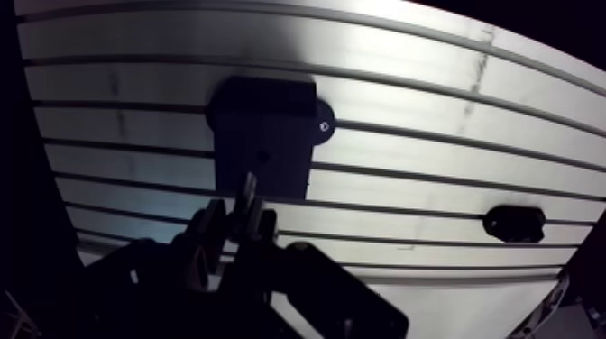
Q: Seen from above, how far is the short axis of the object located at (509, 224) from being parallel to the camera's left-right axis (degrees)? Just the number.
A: 90
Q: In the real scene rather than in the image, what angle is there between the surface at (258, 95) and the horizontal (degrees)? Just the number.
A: 89
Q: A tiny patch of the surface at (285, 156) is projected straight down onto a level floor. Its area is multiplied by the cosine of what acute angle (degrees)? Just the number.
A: 2
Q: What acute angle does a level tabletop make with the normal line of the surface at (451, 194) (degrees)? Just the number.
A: 90
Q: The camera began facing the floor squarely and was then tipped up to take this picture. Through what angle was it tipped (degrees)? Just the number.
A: 35
